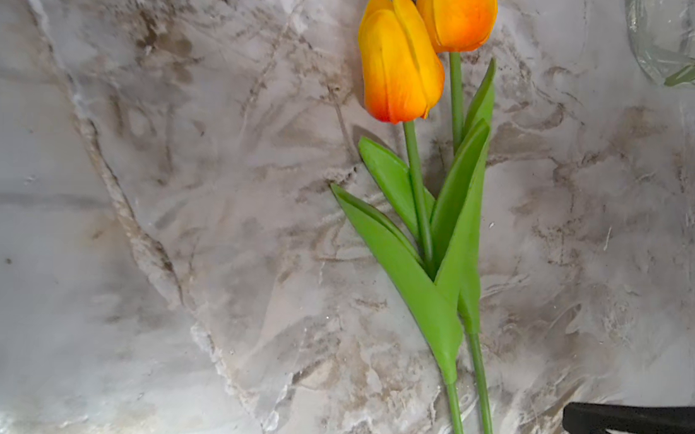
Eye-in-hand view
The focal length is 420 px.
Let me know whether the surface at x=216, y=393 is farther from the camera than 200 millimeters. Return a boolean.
False
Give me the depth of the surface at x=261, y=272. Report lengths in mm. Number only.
170
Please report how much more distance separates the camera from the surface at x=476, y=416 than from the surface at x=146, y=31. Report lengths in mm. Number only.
88
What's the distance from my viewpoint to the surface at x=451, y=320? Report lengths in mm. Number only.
205
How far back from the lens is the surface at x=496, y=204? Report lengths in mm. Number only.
240
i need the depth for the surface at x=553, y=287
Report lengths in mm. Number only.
268
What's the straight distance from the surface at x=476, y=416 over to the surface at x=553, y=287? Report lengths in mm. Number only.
88
